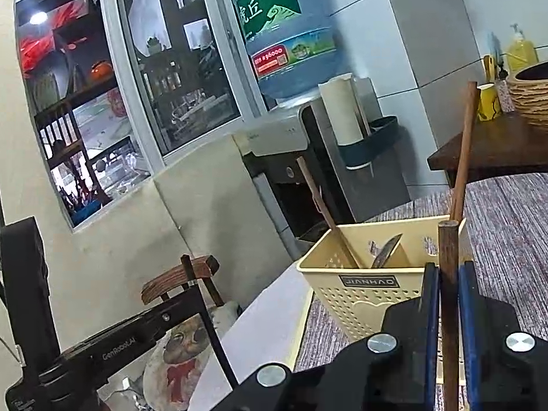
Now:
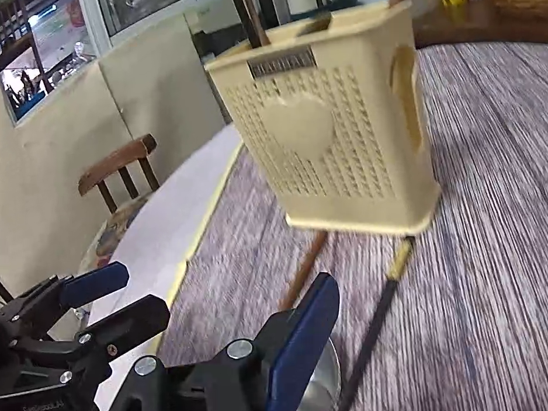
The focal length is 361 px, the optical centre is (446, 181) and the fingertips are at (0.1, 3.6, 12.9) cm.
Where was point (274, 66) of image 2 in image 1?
[363, 282]
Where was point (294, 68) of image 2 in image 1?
[380, 286]
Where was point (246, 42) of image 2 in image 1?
[322, 226]
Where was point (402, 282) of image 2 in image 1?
out of view
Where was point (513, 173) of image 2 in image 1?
out of view
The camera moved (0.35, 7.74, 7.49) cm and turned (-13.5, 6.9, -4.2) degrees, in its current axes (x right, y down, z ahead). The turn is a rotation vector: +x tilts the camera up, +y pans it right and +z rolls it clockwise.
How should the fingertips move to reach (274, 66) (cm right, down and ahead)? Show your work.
Same point in image 1: (363, 282)
Lens distortion: too large to triangulate
Estimated depth: about 18.9 cm
Right of the camera: about -10.3 cm
Down from the camera: about -6.8 cm
From the fingertips = (right, down, depth) - fingertips = (-10.3, -6.8, 18.9) - (0.1, 3.6, 12.9) = (-10.4, -10.4, 6.0) cm
Between the fingers? no
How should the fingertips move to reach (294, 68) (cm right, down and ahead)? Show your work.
Same point in image 1: (380, 286)
Lens distortion: too large to triangulate
Estimated depth: about 18.8 cm
Right of the camera: about -8.8 cm
Down from the camera: about -6.5 cm
From the fingertips = (right, down, depth) - fingertips = (-8.8, -6.5, 18.8) - (0.1, 3.6, 12.9) = (-8.9, -10.1, 5.9) cm
Between the fingers? no
